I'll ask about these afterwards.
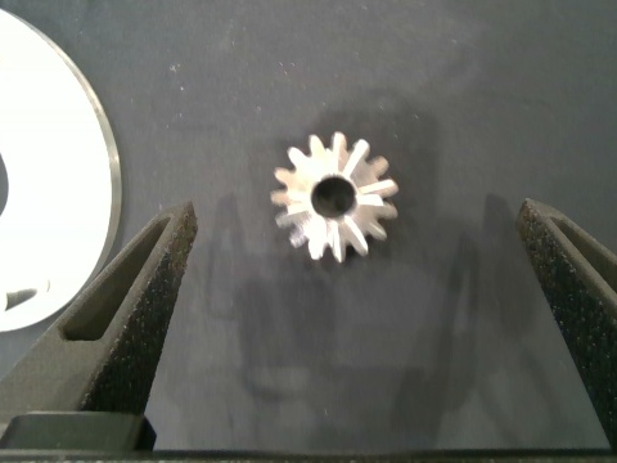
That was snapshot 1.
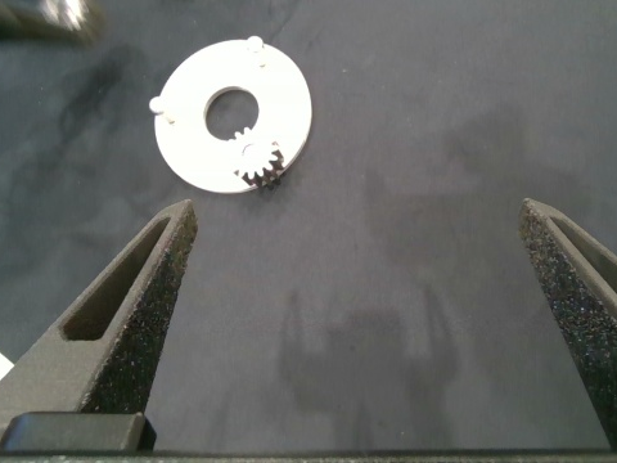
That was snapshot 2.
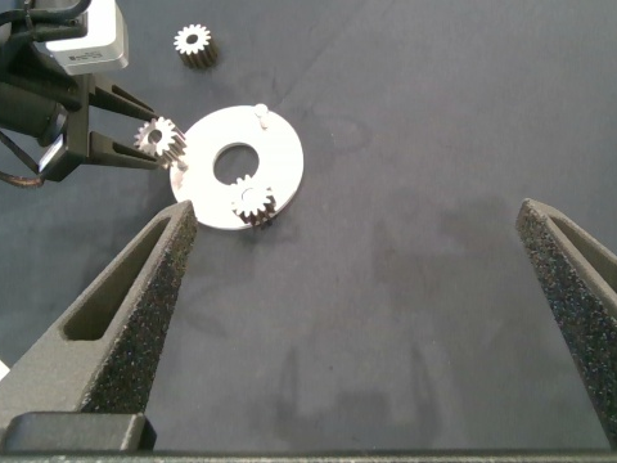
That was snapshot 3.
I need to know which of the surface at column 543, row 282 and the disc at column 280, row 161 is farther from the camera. The disc at column 280, row 161.
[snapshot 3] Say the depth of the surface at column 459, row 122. About 16.5 inches.
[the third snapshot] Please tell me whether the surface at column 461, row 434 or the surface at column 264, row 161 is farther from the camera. The surface at column 264, row 161.
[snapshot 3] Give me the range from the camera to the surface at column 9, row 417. About 2.6 inches.
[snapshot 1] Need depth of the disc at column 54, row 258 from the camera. About 6.9 inches.
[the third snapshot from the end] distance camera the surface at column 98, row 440 About 2.5 inches.
